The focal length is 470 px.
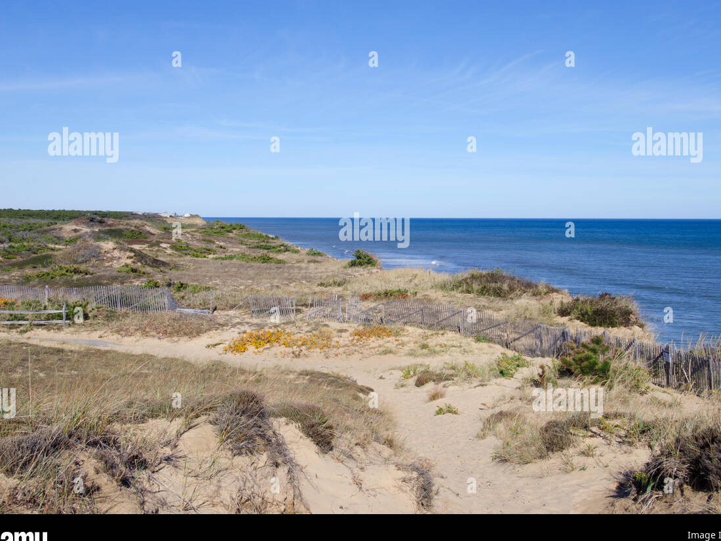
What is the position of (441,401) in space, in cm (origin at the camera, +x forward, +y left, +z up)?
(1330, -229, -370)

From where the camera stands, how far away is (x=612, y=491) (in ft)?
21.1

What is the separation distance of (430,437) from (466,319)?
40.1 feet

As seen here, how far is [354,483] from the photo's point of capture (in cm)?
640

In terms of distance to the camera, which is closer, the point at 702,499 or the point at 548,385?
the point at 702,499

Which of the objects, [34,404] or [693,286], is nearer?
[34,404]

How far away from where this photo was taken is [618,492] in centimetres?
630

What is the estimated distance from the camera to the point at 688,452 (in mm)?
5704

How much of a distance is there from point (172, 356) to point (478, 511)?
14.1 metres

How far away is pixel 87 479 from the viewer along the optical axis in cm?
447

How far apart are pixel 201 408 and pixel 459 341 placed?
15.9 meters

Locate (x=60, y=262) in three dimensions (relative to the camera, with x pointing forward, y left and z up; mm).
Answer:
(39845, 24825, 647)

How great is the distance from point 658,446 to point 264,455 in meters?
5.74

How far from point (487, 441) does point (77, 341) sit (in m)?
17.4

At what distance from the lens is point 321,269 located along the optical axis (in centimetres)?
4906

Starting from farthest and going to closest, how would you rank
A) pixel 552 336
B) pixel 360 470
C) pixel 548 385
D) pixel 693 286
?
1. pixel 693 286
2. pixel 552 336
3. pixel 548 385
4. pixel 360 470

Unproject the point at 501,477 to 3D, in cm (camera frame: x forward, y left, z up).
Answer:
(813, -244, -356)

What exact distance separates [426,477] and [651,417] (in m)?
4.60

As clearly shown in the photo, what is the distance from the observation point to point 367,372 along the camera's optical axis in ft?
57.1

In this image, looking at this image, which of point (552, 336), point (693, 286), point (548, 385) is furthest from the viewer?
point (693, 286)

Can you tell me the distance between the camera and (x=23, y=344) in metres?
18.2

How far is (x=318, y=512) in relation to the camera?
5.37 metres

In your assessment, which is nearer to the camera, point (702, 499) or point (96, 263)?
point (702, 499)
